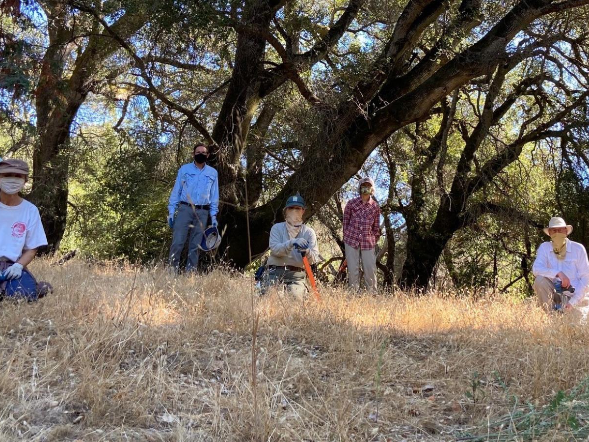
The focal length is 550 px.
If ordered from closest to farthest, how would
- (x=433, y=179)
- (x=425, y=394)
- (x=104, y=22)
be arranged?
(x=425, y=394) → (x=104, y=22) → (x=433, y=179)

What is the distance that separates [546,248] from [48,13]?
25.5 ft

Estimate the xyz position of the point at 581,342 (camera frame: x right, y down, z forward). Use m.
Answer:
(2.13, 0.90, 4.24)

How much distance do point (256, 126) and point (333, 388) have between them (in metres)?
9.41

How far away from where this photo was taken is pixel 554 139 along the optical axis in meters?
12.6

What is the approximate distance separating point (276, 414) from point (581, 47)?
10.4 meters

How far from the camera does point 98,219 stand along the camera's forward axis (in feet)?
45.0

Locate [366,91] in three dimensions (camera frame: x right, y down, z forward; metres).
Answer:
(1.17, -2.11, 9.09)

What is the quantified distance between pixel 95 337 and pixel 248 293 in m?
2.00

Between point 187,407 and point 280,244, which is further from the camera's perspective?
point 280,244

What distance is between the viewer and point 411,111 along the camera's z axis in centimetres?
863

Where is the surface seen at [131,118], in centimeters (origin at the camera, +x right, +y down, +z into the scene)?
(-417, -262, 1390)

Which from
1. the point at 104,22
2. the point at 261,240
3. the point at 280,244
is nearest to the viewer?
the point at 280,244

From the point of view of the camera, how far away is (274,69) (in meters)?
9.46

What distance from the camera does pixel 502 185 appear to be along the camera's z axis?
38.9ft

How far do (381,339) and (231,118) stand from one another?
20.1 ft

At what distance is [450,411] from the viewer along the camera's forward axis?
10.2 ft

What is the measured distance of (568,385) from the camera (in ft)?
11.1

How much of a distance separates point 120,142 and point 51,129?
148 cm

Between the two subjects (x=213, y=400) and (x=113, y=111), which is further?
(x=113, y=111)

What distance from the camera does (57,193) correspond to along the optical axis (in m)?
11.3

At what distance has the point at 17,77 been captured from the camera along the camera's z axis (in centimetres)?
538

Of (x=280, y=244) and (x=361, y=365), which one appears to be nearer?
(x=361, y=365)
